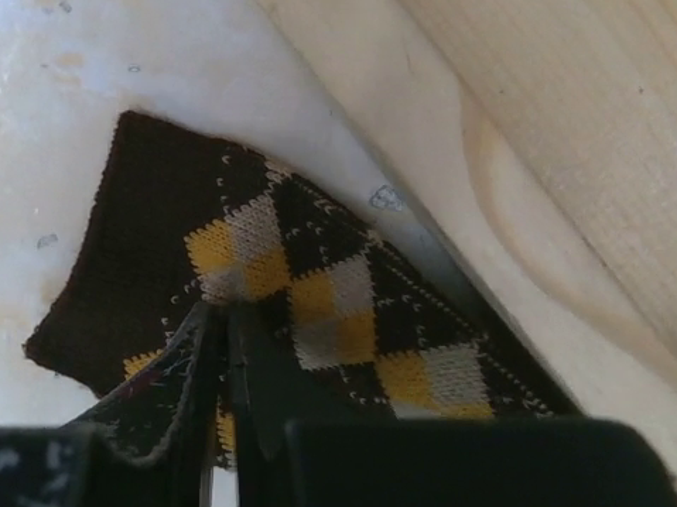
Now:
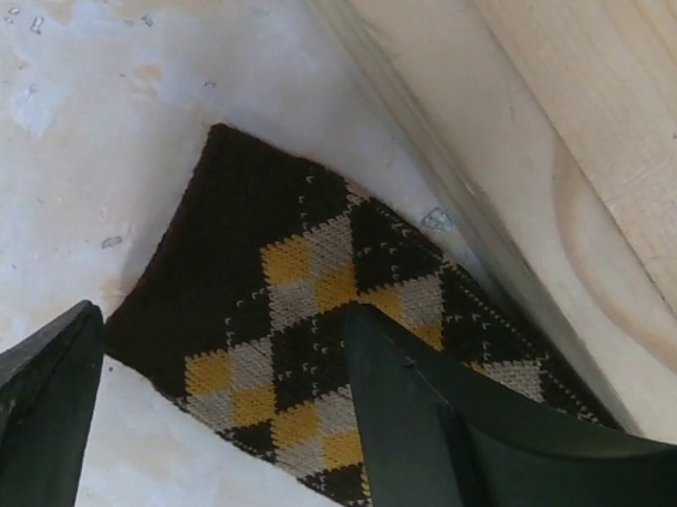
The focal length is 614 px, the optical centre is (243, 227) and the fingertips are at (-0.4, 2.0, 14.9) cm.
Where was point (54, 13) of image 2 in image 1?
out of view
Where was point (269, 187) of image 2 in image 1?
[184, 171]
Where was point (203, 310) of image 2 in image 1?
[134, 310]
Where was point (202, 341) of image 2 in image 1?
[139, 342]
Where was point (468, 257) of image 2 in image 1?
[422, 236]
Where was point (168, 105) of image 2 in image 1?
[93, 93]
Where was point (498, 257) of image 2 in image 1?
[437, 232]
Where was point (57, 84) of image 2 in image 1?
out of view
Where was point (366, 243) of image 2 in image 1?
[293, 224]
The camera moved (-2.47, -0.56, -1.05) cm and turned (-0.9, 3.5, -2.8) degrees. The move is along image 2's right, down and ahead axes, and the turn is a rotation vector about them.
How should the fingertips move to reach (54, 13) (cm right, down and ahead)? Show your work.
In image 1: out of view, so can't triangulate
Estimated depth: about 15.4 cm
Right of the camera = (x - centre x) * depth / focal length = (54 - 243) * 15.4 / 614 = -4.7 cm
Down from the camera = (y - centre y) * depth / focal length = (13 - 227) * 15.4 / 614 = -5.4 cm
From the fingertips = (right, down, depth) - fingertips = (-4.7, -5.4, 15.4) - (-0.4, 2.0, 14.9) = (-4.3, -7.4, 0.5) cm
Between the fingers? no
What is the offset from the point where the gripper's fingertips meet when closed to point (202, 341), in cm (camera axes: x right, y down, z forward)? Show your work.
In image 1: (139, 342)
Lens distortion: small
With the camera's turn undone = (139, 342) rotated by (0.9, -3.5, 2.8) degrees = (95, 327)
Parallax in x = 95 - 202 = -107 px
Pixels from centre = 95 - 243 = -148 px
Depth = (focal length * move right - pixels from centre * move ahead) / parallax = (614 * (-2.47) - (-148) * (-1.05)) / (-107) = (-1516.58 - 155.4) / (-107) = -1671.98 / (-107) = 15.6 cm
Right of the camera = (x - centre x) * depth / focal length = (202 - 243) * 15.6 / 614 = -1.0 cm
Down from the camera = (y - centre y) * depth / focal length = (341 - 227) * 15.6 / 614 = 2.9 cm
From the fingertips = (right, down, depth) - fingertips = (-1.0, 2.9, 15.6) - (-0.4, 2.0, 14.9) = (-0.6, 0.9, 0.7) cm
Between the fingers? maybe
